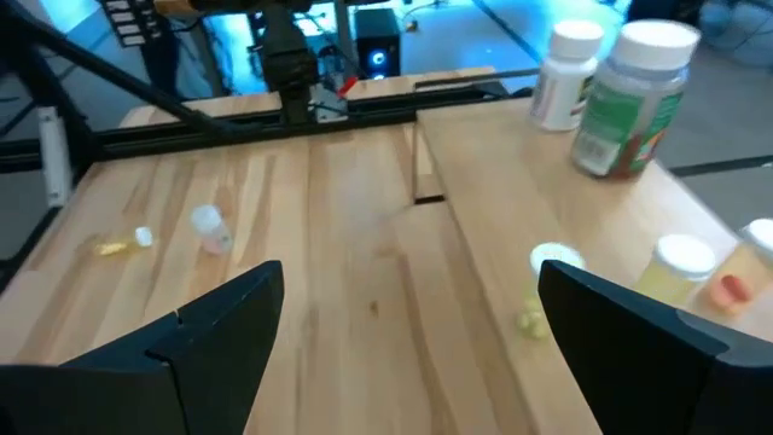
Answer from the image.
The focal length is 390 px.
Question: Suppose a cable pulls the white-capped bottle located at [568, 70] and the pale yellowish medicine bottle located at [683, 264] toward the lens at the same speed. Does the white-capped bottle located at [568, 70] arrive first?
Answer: no

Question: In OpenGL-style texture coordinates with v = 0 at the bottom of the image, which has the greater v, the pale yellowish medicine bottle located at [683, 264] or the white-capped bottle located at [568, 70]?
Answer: the white-capped bottle

